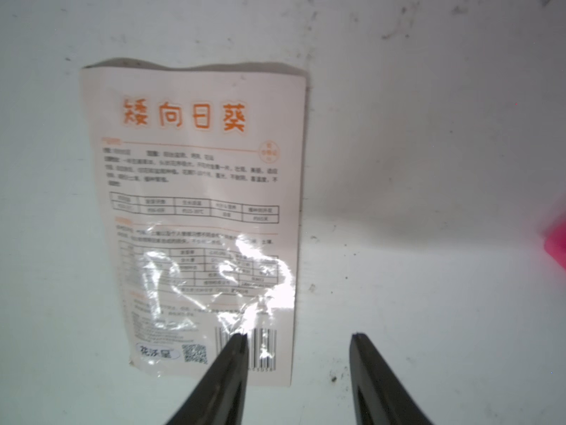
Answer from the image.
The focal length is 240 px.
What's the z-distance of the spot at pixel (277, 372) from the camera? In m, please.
0.153 meters
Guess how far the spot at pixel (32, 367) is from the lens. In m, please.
0.183 meters
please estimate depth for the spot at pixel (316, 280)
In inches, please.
5.1 inches
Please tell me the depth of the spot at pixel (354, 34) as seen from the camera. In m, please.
0.095 meters
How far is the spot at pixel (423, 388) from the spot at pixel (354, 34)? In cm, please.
18.1 centimeters
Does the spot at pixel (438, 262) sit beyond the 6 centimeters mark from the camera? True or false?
true
